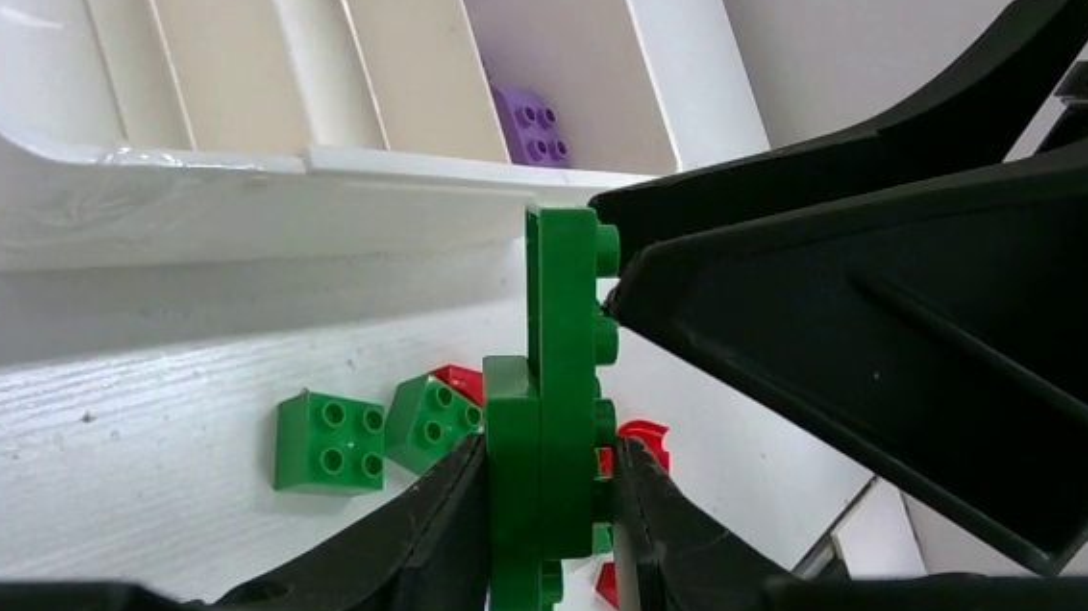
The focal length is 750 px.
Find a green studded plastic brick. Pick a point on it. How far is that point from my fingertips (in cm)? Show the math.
Where the fingertips would meet: pixel (564, 452), depth ≈ 14.9 cm
Green studded plastic brick: pixel (331, 437), depth ≈ 25.5 cm
Forward = object depth − fingertip depth = 25.5 − 14.9 = 10.6 cm
Right of the fingertips ≈ -8.3 cm
Down from the fingertips ≈ 0.7 cm
Total distance = √(forward² + right² + down²) = √(10.6² + (-8.3)² + 0.7²) = 13.5 cm
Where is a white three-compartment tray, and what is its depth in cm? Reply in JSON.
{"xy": [220, 79], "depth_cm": 23.7}
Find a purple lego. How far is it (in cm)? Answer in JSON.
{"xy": [527, 120], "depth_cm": 33.8}
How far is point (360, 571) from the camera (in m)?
0.081
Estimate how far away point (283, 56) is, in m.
0.216
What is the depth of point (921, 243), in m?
0.113
